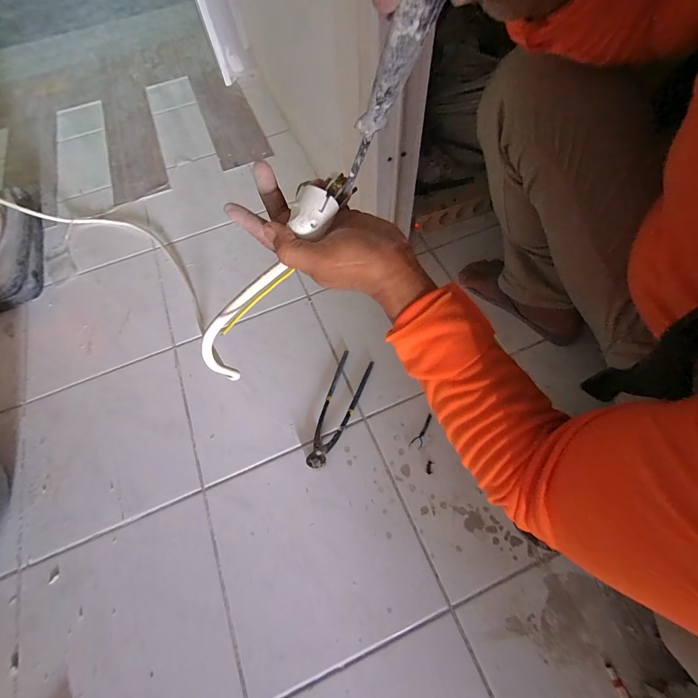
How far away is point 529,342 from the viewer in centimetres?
67.2

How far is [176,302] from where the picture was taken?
2.514 ft

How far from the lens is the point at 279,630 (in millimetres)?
476

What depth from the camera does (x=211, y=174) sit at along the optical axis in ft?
3.178

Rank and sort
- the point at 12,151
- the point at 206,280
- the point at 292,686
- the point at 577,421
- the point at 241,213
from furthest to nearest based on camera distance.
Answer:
1. the point at 12,151
2. the point at 206,280
3. the point at 292,686
4. the point at 241,213
5. the point at 577,421

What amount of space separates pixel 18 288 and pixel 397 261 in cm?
93.2

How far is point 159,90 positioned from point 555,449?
1602mm

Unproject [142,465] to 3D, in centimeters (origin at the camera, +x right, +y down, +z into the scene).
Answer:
(-36.7, 20.7, 60.2)

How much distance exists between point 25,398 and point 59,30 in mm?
1825

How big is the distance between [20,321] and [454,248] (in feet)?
3.344

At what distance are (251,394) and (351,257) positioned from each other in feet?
1.546

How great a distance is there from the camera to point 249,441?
616mm

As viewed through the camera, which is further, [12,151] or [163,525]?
[12,151]

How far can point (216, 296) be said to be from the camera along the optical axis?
764 millimetres

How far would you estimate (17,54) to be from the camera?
56.33 inches

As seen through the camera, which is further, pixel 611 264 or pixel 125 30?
pixel 125 30

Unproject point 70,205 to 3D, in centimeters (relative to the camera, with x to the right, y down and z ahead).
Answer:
(-76.8, -39.5, 93.1)

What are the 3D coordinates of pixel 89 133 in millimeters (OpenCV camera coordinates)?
(-847, -706, 1105)

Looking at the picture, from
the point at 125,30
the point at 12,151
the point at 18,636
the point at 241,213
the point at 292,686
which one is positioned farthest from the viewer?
the point at 125,30

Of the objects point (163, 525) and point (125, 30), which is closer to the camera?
point (163, 525)

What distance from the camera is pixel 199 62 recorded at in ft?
4.126

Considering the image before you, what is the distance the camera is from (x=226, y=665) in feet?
1.518

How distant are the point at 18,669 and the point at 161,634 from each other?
0.204 m
